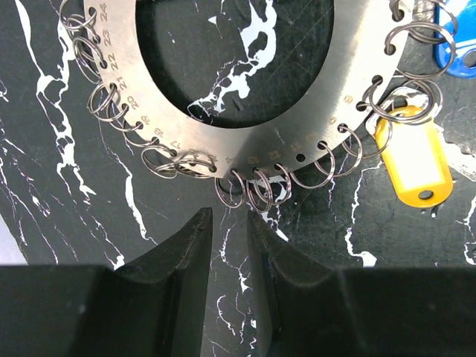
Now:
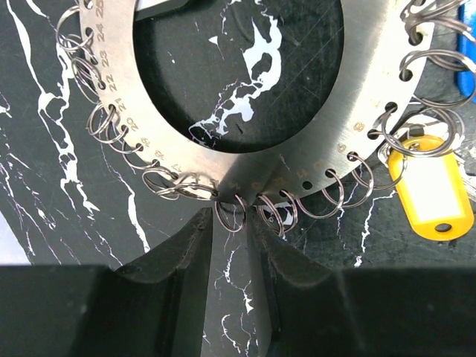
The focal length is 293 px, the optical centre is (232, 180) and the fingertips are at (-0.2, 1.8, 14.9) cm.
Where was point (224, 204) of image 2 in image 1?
[221, 182]
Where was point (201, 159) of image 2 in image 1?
[200, 135]
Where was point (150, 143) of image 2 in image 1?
[150, 121]
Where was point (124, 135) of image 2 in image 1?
[124, 114]
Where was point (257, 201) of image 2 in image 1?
[253, 176]
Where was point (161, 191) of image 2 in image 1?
[161, 167]
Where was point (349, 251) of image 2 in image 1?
[340, 223]
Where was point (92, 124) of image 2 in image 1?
[92, 103]
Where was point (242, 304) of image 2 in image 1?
[237, 284]
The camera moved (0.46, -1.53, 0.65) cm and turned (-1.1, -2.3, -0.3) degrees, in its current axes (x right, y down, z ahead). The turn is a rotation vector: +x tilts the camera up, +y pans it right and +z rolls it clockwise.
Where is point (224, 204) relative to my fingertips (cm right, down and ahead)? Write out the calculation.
Same point in image 1: (221, 182)
Lens distortion: small
Without the rotation = (221, 182) rotated by (1.1, 2.3, 0.3) degrees = (233, 176)
Parallax in y = 176 - 204 = -28 px
Pixels from centre = 176 - 180 = -4 px
Depth = (focal length × move down - pixels from centre × move ahead) / parallax = (293 × (-1.53) - (-4) × 0.65) / (-28) = (-448.29 - (-2.6)) / (-28) = -445.69 / (-28) = 15.9 cm
Right of the camera = (x - centre x) × depth / focal length = (224 - 232) × 15.9 / 293 = -0.4 cm
Down from the camera = (y - centre y) × depth / focal length = (204 - 180) × 15.9 / 293 = 1.3 cm
Offset = (right, down, depth) - fingertips = (-0.4, 1.3, 15.9) - (-0.2, 1.8, 14.9) = (-0.2, -0.5, 1.0) cm
Between the fingers? maybe
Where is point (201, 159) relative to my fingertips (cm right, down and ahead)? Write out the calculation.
Same point in image 1: (200, 135)
Lens distortion: small
Without the rotation = (200, 135) rotated by (1.1, 2.3, 0.3) degrees = (212, 129)
Parallax in y = 129 - 159 = -30 px
Pixels from centre = 129 - 180 = -51 px
Depth = (focal length × move down - pixels from centre × move ahead) / parallax = (293 × (-1.53) - (-51) × 0.65) / (-30) = (-448.29 - (-33.15)) / (-30) = -415.14 / (-30) = 13.8 cm
Right of the camera = (x - centre x) × depth / focal length = (201 - 232) × 13.8 / 293 = -1.5 cm
Down from the camera = (y - centre y) × depth / focal length = (159 - 180) × 13.8 / 293 = -1.0 cm
Offset = (right, down, depth) - fingertips = (-1.5, -1.0, 13.8) - (-0.2, 1.8, 14.9) = (-1.3, -2.8, -1.1) cm
Between the fingers? no
